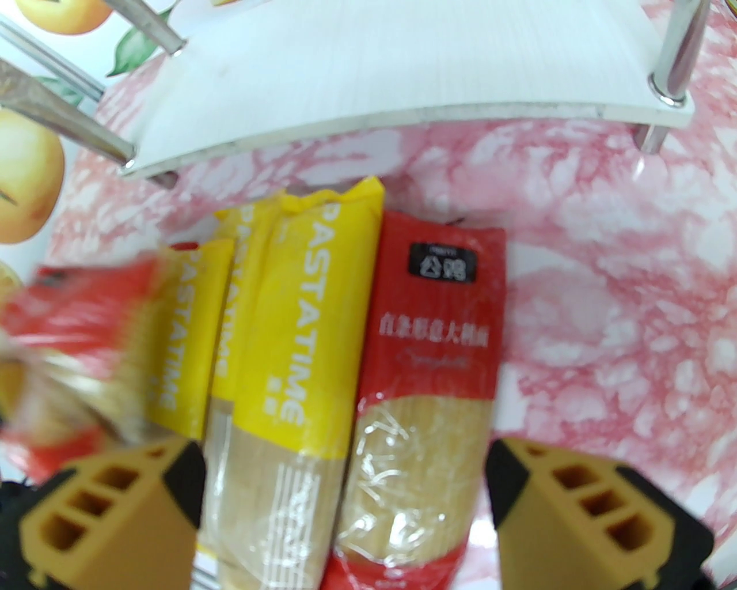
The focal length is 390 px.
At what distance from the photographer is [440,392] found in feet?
0.640

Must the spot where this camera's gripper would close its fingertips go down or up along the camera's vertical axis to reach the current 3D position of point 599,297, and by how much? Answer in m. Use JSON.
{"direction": "up", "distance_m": 0.038}

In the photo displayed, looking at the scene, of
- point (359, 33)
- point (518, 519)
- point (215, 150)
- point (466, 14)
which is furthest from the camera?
point (215, 150)

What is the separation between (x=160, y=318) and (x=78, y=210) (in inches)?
15.07

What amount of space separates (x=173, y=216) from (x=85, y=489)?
1.164ft

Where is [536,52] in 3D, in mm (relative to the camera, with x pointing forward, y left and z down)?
(185, -120, -142)

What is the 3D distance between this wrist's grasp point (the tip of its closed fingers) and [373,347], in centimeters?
11.7

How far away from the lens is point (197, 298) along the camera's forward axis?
26.8 cm

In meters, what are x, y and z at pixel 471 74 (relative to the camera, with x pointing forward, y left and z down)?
(0.199, -0.077, -0.124)

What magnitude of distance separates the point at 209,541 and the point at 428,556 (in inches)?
6.38

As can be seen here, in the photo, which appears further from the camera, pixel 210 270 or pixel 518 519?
pixel 210 270

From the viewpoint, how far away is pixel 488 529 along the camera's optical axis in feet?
0.615

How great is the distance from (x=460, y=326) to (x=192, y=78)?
33.6 cm

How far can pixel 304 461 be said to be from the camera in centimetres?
19.0

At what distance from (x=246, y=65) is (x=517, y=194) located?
0.805 ft

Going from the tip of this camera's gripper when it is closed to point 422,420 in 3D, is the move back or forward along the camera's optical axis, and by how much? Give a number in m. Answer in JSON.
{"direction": "forward", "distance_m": 0.102}

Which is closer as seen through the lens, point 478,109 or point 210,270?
point 478,109

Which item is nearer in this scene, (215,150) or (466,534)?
(466,534)

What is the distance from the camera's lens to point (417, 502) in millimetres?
183

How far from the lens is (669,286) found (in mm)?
177

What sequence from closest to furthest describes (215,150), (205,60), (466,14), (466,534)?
1. (466,534)
2. (466,14)
3. (215,150)
4. (205,60)

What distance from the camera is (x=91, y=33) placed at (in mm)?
474

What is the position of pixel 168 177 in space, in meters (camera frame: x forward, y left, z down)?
(0.371, 0.189, -0.108)

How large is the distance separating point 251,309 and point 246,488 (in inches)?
4.75

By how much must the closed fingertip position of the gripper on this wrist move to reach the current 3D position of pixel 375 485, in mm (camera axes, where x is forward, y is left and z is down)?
(99, -14, 65)

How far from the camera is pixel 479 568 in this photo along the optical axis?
180 mm

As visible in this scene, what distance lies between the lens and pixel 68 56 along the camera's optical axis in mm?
519
